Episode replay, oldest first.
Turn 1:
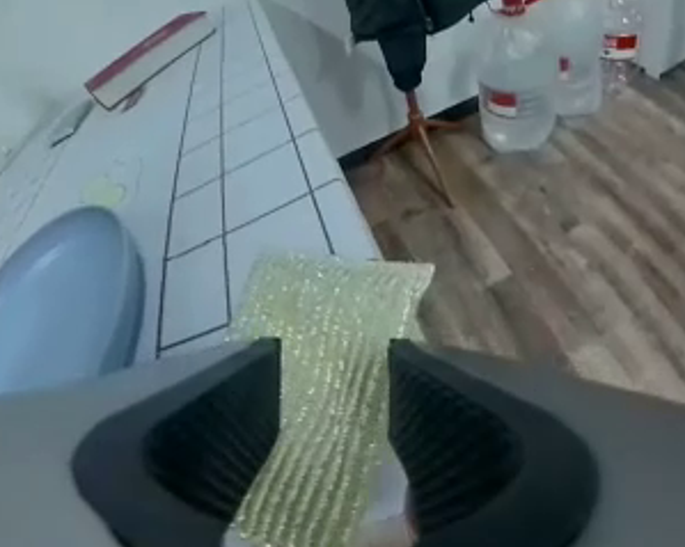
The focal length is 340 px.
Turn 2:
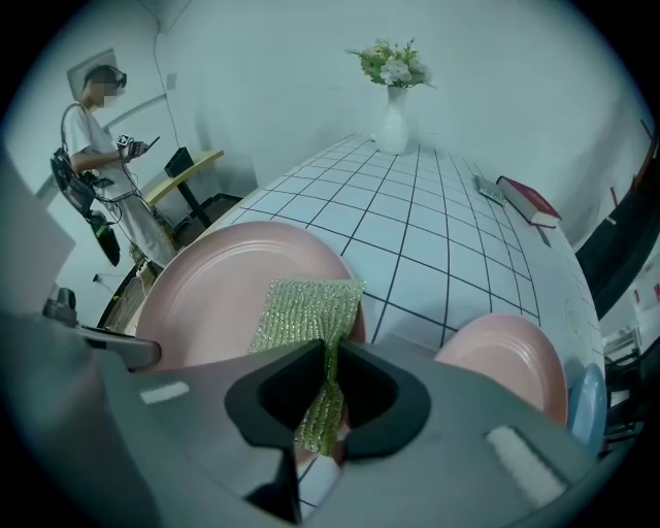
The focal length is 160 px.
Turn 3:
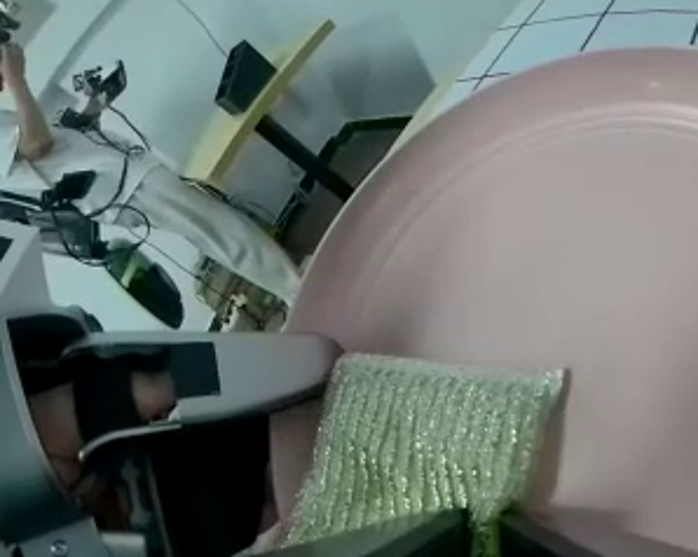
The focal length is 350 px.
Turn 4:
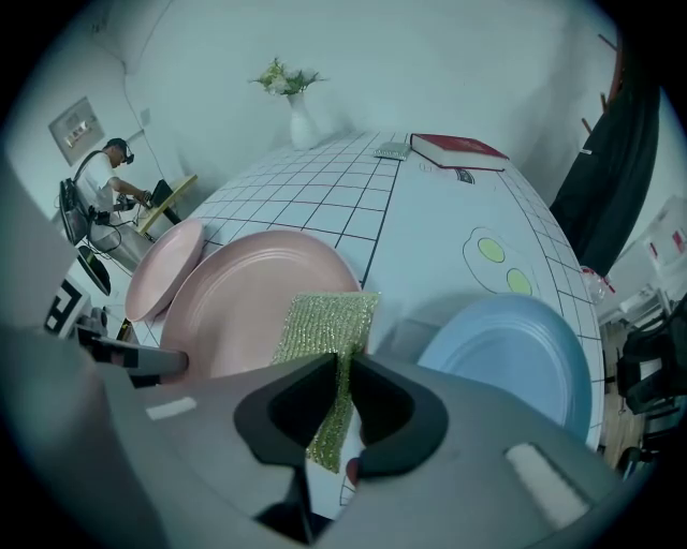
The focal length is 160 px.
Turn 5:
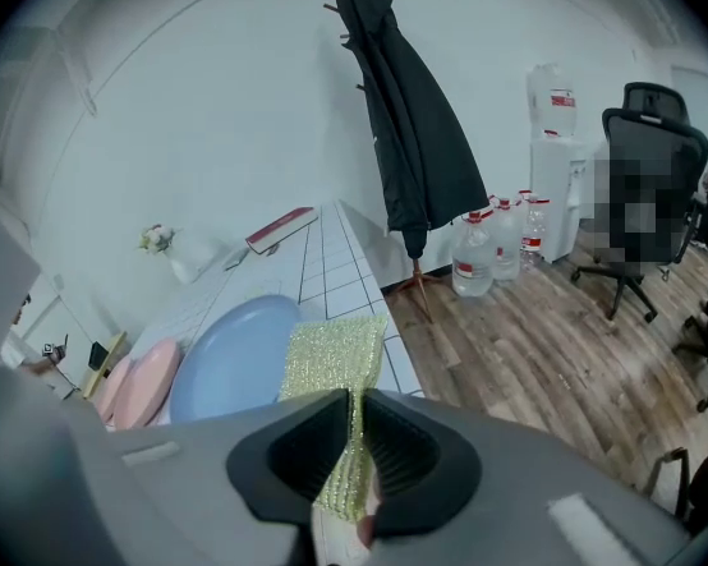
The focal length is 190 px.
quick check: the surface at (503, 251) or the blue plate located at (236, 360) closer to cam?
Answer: the blue plate located at (236, 360)
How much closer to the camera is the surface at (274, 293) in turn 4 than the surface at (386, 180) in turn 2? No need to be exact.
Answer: 12 centimeters
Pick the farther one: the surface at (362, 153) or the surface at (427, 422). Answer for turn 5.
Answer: the surface at (362, 153)
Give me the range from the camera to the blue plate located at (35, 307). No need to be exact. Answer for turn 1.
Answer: 25 centimeters
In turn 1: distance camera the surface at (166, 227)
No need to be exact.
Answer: 25 centimeters
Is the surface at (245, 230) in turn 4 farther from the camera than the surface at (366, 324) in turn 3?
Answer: yes
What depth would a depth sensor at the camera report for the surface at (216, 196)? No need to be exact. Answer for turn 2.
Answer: 164 centimeters
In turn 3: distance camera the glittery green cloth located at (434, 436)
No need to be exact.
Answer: 11 centimeters
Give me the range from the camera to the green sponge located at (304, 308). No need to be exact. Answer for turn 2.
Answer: 12 centimeters
